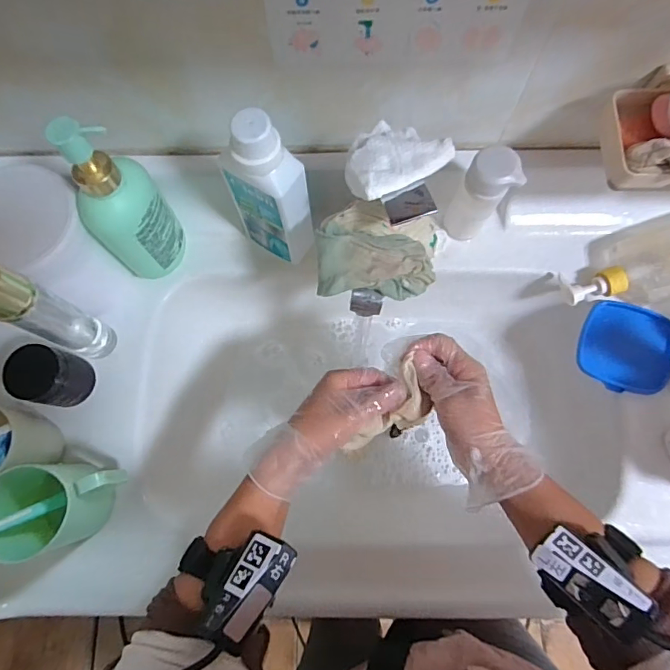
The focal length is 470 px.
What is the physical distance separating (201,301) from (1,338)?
0.220 m

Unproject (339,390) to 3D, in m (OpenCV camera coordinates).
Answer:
(0.004, 0.046, 0.398)

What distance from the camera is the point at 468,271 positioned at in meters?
0.571

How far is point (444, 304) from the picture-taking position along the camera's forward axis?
62.4 centimetres

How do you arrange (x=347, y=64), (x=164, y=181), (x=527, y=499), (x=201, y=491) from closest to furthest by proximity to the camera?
(x=527, y=499)
(x=347, y=64)
(x=164, y=181)
(x=201, y=491)

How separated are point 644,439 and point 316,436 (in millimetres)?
371

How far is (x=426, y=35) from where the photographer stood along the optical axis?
15.03 inches

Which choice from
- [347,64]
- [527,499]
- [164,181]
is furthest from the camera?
[164,181]

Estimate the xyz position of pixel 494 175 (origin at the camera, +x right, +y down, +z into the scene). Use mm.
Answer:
(148, -149, 434)

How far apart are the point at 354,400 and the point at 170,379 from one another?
0.877ft

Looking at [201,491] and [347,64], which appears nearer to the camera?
[347,64]

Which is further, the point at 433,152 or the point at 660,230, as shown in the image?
the point at 660,230

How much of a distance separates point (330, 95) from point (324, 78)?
2.1cm

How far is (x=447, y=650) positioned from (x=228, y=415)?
1.186ft

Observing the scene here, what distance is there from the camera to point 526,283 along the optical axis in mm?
573

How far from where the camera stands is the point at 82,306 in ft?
1.629

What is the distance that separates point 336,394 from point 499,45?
328mm

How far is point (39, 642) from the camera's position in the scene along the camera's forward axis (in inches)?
25.56

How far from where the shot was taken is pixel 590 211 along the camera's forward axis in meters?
0.553

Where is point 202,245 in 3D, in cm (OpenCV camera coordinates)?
(-16.1, -11.0, 56.1)

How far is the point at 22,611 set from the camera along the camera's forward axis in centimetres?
45.3

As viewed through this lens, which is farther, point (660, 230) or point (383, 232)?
point (660, 230)

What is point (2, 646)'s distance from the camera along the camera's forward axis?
1.886ft
